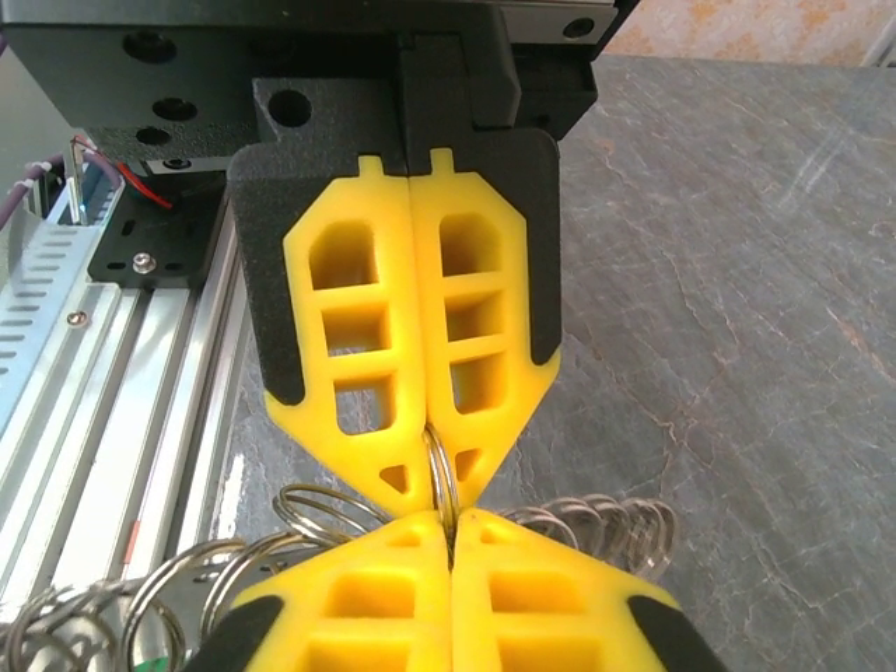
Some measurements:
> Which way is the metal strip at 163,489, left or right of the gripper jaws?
left
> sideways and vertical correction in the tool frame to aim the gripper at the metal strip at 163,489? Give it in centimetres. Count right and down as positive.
-14.4, 11.5
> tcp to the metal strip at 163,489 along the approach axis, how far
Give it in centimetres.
13.9
